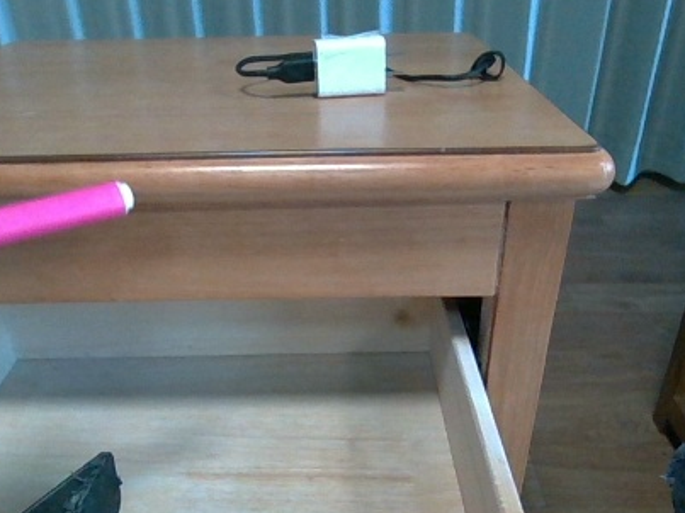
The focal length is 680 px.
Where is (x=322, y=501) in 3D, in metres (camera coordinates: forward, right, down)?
(0.409, -0.013, 0.153)

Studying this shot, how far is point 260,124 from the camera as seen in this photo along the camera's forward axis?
0.427 meters

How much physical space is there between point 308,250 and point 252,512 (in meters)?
0.165

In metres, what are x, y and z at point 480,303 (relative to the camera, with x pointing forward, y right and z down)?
(0.429, 0.087, 0.030)

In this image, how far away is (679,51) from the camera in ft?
5.626

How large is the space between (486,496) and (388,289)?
13.1 cm

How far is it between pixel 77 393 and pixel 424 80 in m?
0.362

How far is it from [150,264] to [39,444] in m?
0.178

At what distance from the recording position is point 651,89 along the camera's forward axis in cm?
175.0

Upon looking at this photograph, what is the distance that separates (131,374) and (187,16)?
1.188m

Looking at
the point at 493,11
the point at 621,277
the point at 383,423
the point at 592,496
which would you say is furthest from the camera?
the point at 493,11

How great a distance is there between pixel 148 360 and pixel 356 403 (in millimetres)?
178

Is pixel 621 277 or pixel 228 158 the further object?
pixel 621 277

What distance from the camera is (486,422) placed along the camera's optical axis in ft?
1.161

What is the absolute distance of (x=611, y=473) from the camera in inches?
32.70

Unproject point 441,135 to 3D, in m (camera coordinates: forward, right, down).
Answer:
(0.401, 0.057, -0.070)

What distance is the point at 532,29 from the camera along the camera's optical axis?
1671mm

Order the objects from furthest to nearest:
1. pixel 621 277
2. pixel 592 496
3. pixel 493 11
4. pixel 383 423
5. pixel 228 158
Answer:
pixel 493 11 → pixel 621 277 → pixel 592 496 → pixel 383 423 → pixel 228 158

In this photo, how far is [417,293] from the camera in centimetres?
40.4

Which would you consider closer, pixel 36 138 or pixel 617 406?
pixel 36 138

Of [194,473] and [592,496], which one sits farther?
[592,496]

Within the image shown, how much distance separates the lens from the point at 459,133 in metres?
0.404

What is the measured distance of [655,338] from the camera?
1.118m
